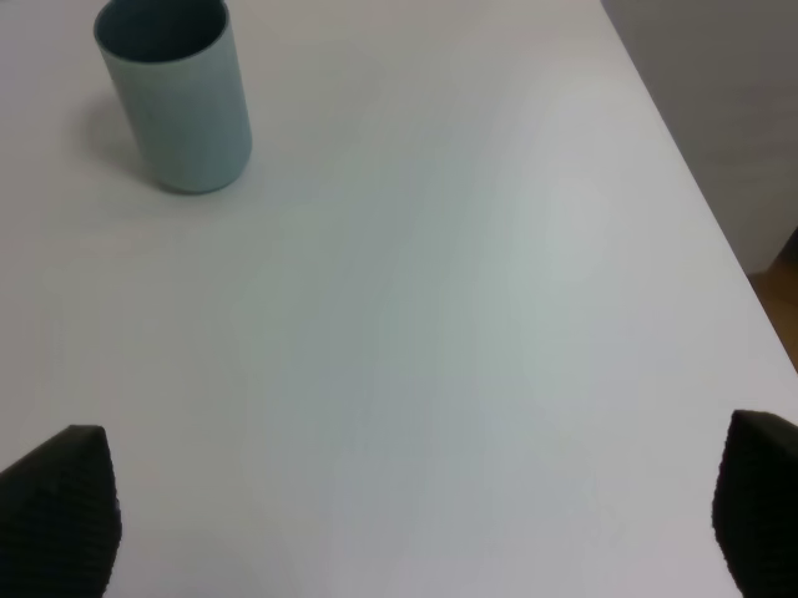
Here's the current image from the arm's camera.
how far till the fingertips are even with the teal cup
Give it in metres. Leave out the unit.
0.37
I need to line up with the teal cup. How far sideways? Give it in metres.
left by 0.13
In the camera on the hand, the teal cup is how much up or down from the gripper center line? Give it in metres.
up by 0.04
